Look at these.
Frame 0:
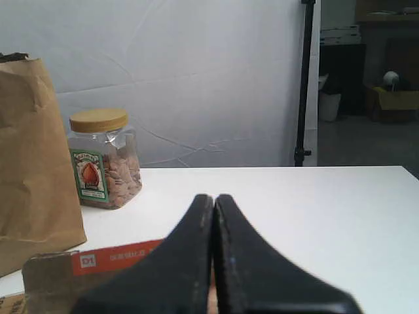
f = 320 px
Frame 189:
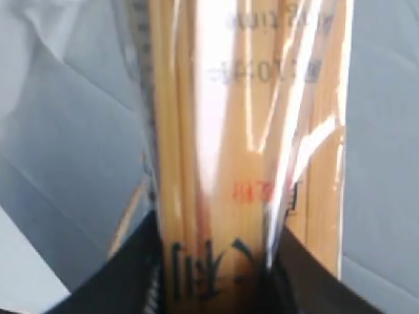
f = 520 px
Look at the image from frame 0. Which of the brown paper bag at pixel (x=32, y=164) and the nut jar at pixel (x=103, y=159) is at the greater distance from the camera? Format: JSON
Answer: {"answer": "nut jar"}
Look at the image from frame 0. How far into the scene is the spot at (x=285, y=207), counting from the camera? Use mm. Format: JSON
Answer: {"answer_mm": 539}
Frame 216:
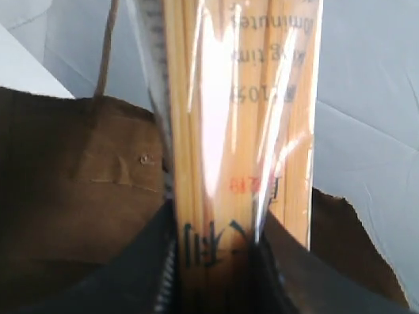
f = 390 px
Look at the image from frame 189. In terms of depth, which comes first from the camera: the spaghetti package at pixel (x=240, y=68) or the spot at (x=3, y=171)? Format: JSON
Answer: {"answer": "spaghetti package at pixel (x=240, y=68)"}
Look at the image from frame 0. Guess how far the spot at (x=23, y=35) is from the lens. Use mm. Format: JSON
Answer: {"answer_mm": 869}
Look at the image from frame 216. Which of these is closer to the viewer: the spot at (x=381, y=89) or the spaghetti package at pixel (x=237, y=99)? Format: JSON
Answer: {"answer": "spaghetti package at pixel (x=237, y=99)"}
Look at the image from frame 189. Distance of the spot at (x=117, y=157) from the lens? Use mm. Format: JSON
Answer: {"answer_mm": 858}
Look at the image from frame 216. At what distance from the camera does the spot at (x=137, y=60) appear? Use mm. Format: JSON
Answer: {"answer_mm": 812}
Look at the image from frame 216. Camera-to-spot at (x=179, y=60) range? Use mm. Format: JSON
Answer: {"answer_mm": 92}
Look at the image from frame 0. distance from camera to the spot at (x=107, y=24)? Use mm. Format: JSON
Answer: {"answer_mm": 863}
